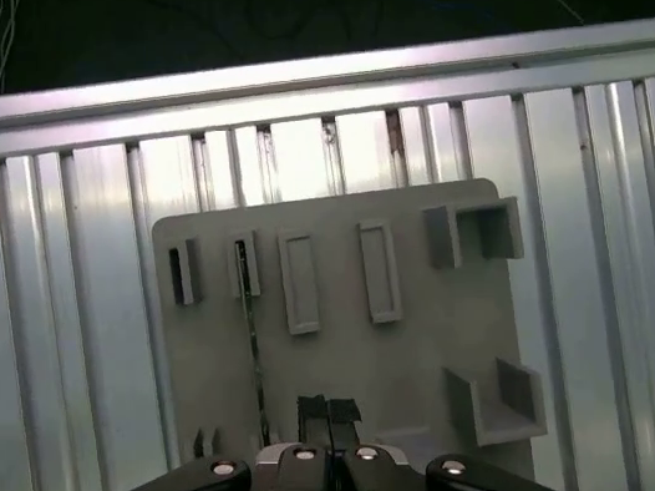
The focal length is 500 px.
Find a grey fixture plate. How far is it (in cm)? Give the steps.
Position in the image: (385, 329)
Endpoints: (171, 367), (513, 325)
Span in pixels = √((513 − 171)² + (367 − 325)²) = 345 px
True span ≈ 20.5 cm
Depth = focal length × true span ÷ span in pixels = 500 × 20.5 ÷ 345 = 29.7 cm
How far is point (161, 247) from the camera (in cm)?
26.7
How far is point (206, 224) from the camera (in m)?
0.29
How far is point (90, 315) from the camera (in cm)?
29.5
